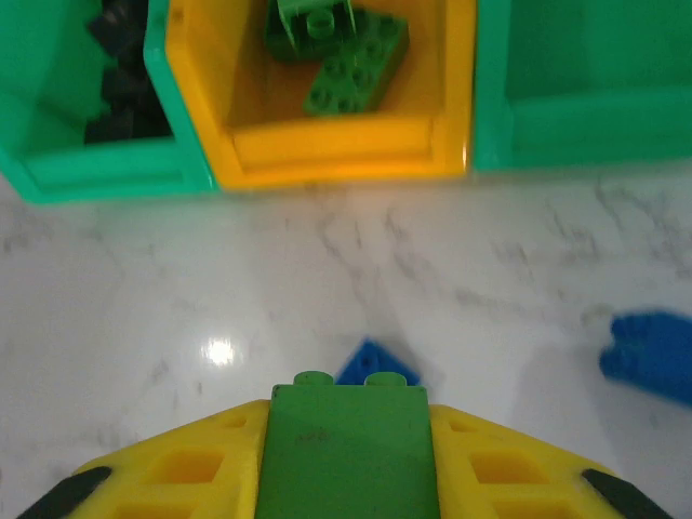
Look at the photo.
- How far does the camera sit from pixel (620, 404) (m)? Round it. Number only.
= 0.19
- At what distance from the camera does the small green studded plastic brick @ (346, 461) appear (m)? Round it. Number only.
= 0.08
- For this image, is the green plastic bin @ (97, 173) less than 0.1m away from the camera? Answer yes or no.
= no
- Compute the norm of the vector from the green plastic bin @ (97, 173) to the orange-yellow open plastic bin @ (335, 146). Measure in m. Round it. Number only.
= 0.13
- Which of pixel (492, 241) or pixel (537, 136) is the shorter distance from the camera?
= pixel (537, 136)
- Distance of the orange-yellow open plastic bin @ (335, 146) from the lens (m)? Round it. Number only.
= 0.19
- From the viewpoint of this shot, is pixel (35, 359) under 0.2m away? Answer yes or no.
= no
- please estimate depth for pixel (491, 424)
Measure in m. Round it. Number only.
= 0.08
